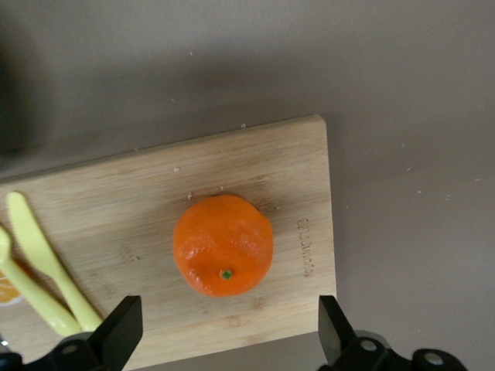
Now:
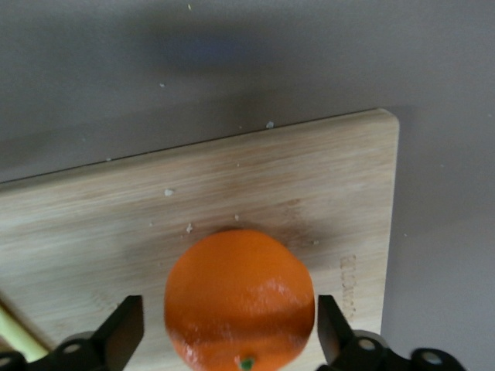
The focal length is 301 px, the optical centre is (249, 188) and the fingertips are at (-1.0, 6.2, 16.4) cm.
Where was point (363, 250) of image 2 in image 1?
[312, 214]
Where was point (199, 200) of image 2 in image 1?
[196, 175]
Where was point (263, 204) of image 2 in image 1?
[239, 178]
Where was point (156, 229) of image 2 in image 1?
[167, 197]
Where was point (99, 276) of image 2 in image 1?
[125, 233]
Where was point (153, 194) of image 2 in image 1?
[166, 171]
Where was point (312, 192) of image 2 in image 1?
[272, 170]
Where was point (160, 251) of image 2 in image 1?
[169, 214]
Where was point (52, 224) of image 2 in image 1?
[97, 192]
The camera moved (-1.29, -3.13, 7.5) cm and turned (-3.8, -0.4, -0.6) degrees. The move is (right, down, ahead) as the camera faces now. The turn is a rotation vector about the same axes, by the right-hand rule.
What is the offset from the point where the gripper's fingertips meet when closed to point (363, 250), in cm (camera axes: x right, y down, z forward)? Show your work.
Same point in image 1: (312, 214)
Lens distortion: small
Without the rotation = (312, 214) rotated by (3.8, 0.4, 0.6) degrees = (314, 195)
Disparity in y = 195 - 250 = -55 px
Pixels from centre = 195 - 188 = 7 px
Depth = (focal length * move down - pixels from centre * move ahead) / disparity = (301 * (-3.13) - 7 * 7.5) / (-55) = (-942.13 - 52.5) / (-55) = -994.63 / (-55) = 18.1 cm
Right of the camera = (x - centre x) * depth / focal length = (363 - 249) * 18.1 / 301 = 6.9 cm
Down from the camera = (y - centre y) * depth / focal length = (250 - 188) * 18.1 / 301 = 3.7 cm
Offset = (right, down, depth) - fingertips = (6.9, 3.7, 18.1) - (-1.0, 6.2, 16.4) = (7.9, -2.5, 1.7) cm
Would closing now pinch that exact spot? no
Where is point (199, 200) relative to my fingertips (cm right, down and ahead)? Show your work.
Same point in image 1: (196, 175)
Lens distortion: small
Without the rotation = (196, 175) rotated by (3.8, 0.4, 0.6) degrees = (198, 154)
Disparity in y = 154 - 200 = -46 px
Pixels from centre = 154 - 188 = -34 px
Depth = (focal length * move down - pixels from centre * move ahead) / disparity = (301 * (-3.13) - (-34) * 7.5) / (-46) = (-942.13 - (-255)) / (-46) = -687.13 / (-46) = 14.9 cm
Right of the camera = (x - centre x) * depth / focal length = (199 - 249) * 14.9 / 301 = -2.5 cm
Down from the camera = (y - centre y) * depth / focal length = (200 - 188) * 14.9 / 301 = 0.6 cm
Offset = (right, down, depth) - fingertips = (-2.5, 0.6, 14.9) - (-1.0, 6.2, 16.4) = (-1.5, -5.6, -1.5) cm
Would closing now pinch that exact spot? no
